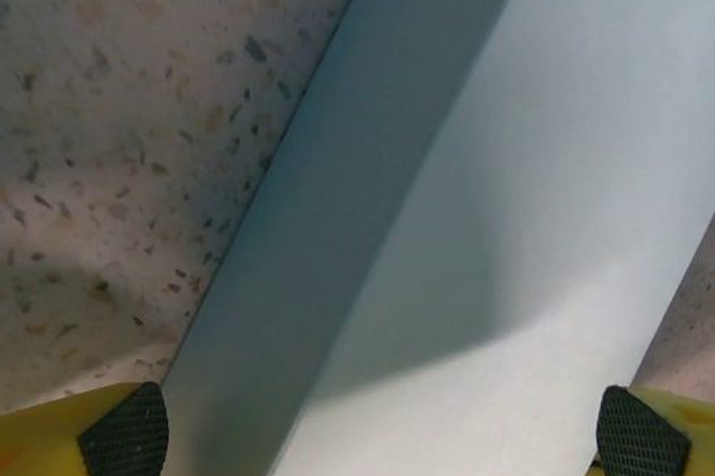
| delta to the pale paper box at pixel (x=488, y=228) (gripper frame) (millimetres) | right 16, up 33, forward 6 |
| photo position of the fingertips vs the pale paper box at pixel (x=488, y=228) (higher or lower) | lower |
